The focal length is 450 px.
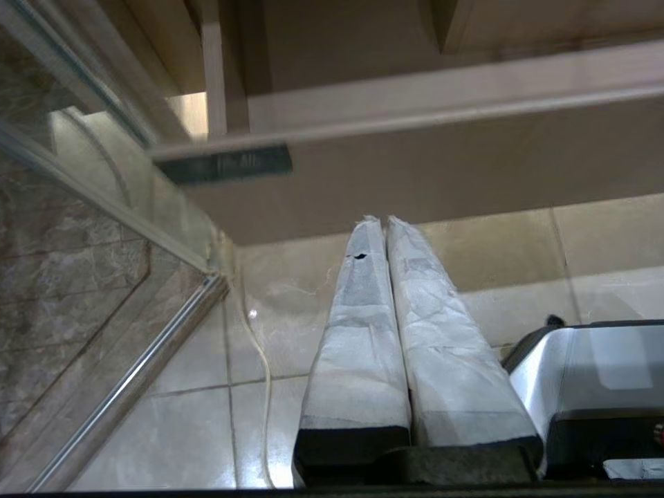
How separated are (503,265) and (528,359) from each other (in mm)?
286

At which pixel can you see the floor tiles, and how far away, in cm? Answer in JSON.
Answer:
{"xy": [628, 256], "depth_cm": 72.2}

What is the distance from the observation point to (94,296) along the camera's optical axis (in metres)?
0.68

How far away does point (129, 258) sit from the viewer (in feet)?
2.29

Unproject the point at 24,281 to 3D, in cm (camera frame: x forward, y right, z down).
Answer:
(68.9, -47.1, 4.9)

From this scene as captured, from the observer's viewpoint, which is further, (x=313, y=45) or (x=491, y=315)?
(x=491, y=315)

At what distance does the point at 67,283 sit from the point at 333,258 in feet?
1.34

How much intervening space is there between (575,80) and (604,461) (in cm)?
42.0

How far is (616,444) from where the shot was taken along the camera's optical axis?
1.462ft

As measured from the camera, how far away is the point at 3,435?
648 mm

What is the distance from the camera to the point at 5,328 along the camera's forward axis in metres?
0.68

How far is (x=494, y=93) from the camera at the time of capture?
1.683 ft

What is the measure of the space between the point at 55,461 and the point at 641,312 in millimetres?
899

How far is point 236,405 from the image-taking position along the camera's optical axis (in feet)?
2.18

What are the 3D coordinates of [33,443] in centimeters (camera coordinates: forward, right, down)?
(64.0, -42.6, 27.7)

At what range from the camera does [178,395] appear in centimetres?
66.5

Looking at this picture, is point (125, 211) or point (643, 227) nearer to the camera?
point (125, 211)
